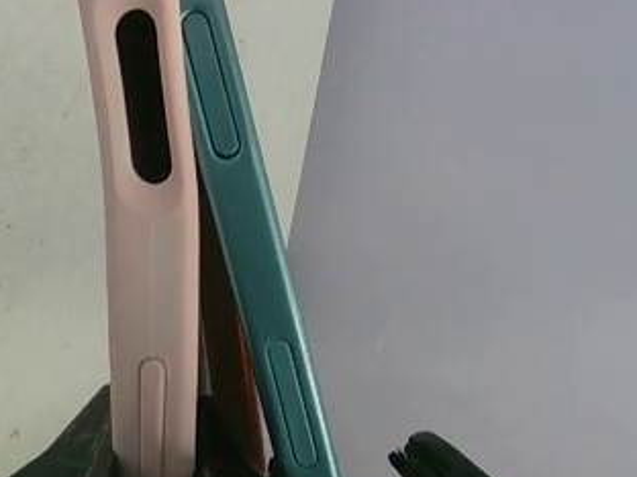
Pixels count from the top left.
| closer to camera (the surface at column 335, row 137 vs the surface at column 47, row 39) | The surface at column 47, row 39 |
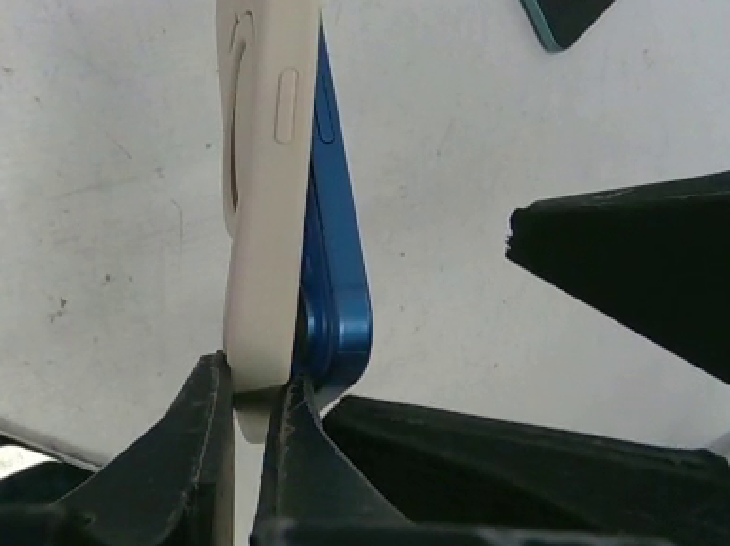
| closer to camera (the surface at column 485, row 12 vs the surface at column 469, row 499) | The surface at column 469, row 499 |
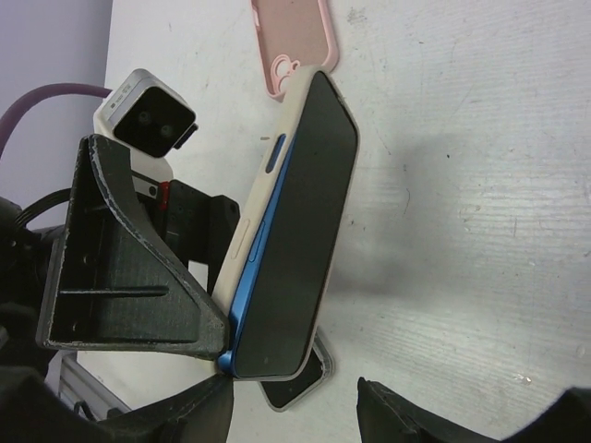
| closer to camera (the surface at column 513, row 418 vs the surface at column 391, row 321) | The surface at column 513, row 418 |
